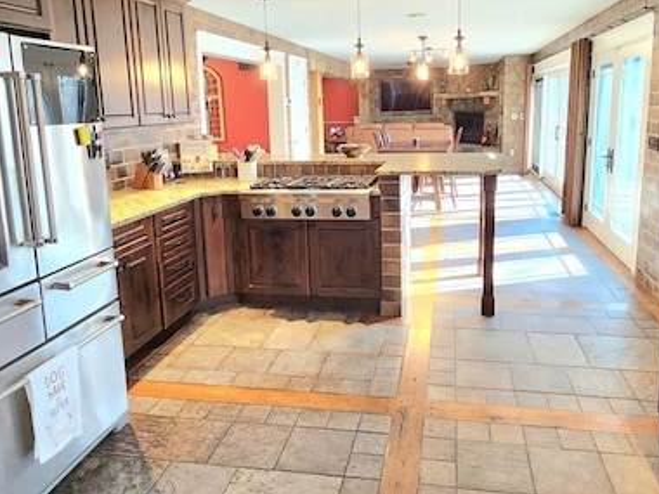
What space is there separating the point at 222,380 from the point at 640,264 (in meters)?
3.20

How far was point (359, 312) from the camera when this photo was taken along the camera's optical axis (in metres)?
3.72

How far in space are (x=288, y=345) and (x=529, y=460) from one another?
1577 mm

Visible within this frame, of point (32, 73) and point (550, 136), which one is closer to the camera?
point (32, 73)

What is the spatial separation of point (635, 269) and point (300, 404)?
2964 millimetres

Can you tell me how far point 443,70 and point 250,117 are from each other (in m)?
5.68

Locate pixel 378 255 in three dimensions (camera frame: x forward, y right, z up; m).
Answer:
(3.53, 0.35, -0.05)

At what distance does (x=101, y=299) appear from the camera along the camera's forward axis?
2.33 metres

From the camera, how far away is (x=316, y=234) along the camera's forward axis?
359 centimetres

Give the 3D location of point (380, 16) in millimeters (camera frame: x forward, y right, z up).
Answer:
(4918, 525, 2345)

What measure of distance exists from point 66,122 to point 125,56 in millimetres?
1433

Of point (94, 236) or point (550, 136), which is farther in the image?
point (550, 136)

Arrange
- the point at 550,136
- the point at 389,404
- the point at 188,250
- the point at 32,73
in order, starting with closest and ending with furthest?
the point at 32,73, the point at 389,404, the point at 188,250, the point at 550,136

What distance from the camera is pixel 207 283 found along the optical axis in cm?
373

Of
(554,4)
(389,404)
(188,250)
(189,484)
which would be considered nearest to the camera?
(189,484)

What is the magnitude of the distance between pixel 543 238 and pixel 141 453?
14.0 ft

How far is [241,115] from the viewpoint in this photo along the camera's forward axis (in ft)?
24.7

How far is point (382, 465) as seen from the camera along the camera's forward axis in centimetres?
221

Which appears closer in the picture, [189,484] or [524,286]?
[189,484]

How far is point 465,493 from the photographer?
2.03 metres

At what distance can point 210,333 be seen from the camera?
3498 mm

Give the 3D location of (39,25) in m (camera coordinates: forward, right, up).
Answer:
(2.06, -1.15, 0.90)

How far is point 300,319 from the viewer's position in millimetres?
3654
